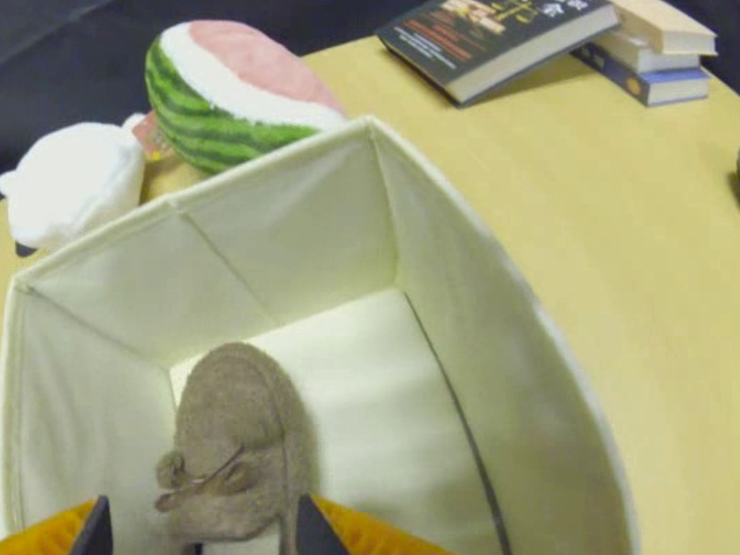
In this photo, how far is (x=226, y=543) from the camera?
206 mm

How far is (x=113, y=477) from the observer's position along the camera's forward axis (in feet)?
0.605

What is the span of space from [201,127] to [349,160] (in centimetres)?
16.8

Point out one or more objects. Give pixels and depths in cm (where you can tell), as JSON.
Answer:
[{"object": "table", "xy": [644, 263]}, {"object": "box", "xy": [532, 387]}, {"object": "shoe", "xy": [237, 495], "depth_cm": 20.7}]

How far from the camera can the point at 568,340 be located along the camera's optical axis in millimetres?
281

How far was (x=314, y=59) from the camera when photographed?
0.538m

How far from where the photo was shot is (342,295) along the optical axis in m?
0.298

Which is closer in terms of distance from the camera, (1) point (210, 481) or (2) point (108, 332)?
(1) point (210, 481)

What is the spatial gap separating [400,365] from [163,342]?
0.516 ft

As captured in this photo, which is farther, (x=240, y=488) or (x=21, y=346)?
(x=240, y=488)

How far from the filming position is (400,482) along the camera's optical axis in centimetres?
23.0

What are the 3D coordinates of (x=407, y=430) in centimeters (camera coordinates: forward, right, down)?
(24.9, 2.7, 10.1)

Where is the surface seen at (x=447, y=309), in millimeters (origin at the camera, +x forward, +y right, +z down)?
(217, 39, 17)

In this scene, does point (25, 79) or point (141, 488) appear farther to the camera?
point (25, 79)

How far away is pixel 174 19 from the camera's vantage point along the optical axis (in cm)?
50.8

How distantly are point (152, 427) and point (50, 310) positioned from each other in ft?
0.360

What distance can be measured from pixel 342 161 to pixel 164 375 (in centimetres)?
21.4

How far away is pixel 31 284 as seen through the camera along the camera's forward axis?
0.607 ft
